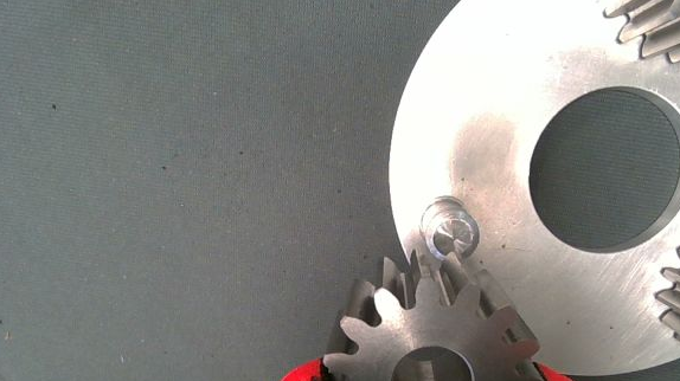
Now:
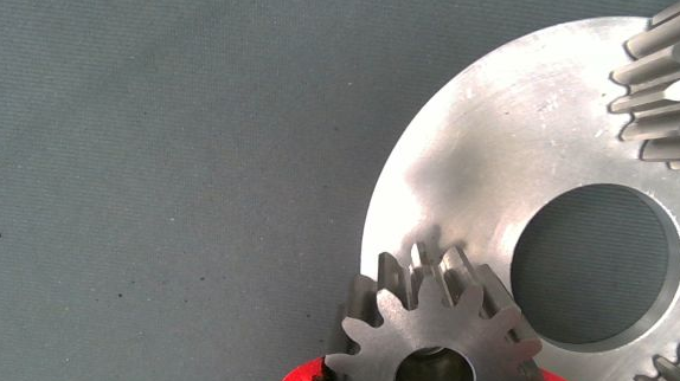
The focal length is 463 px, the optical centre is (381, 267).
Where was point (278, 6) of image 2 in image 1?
out of view
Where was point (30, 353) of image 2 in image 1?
[82, 240]
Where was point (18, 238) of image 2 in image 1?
[74, 130]
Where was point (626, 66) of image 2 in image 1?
out of view
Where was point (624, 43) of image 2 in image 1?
out of view
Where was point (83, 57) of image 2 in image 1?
out of view
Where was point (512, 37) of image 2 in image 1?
out of view
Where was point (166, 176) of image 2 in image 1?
[211, 73]
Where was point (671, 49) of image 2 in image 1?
out of view
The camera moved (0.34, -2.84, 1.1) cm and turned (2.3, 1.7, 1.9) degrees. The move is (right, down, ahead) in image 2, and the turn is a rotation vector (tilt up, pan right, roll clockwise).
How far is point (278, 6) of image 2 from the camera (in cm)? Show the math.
In image 1: out of view, so can't triangulate
Estimated depth ~ 13.1 cm
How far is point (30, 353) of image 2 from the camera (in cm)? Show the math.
In image 1: (82, 240)
Lens distortion: small
With the camera's turn undone = (82, 240) rotated by (-2.3, -1.7, -1.9) degrees = (62, 269)
Parallax in y = 269 - 353 = -84 px
Pixels from centre = 269 - 267 = 2 px
Depth = (focal length * move down - pixels from centre * move ahead) / parallax = (463 * (-2.84) - 2 * 1.1) / (-84) = (-1314.92 - 2.2) / (-84) = -1317.12 / (-84) = 15.7 cm
